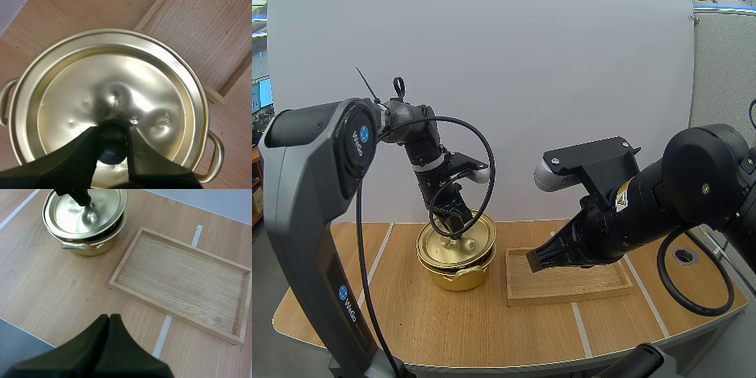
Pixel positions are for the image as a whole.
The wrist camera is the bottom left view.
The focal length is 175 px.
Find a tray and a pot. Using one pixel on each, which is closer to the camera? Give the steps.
Tray: at (183, 278), depth ~ 36.4 cm
Pot: at (88, 245), depth ~ 31.4 cm
Compare the depths: 31.4 < 36.4
Closer: pot
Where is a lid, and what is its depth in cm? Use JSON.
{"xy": [100, 199], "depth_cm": 34.6}
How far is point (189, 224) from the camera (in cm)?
43.9
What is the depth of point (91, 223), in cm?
32.9
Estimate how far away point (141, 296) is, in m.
0.328
